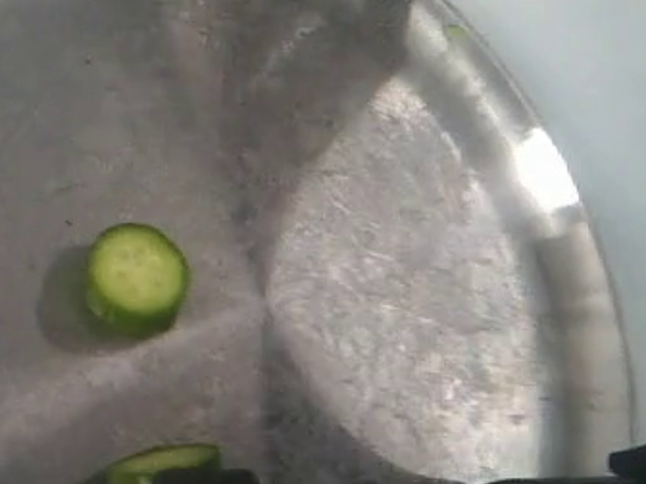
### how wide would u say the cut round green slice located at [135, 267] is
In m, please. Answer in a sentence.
It's about 0.024 m across.

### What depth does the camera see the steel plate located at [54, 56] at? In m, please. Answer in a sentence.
I'd estimate 0.247 m.

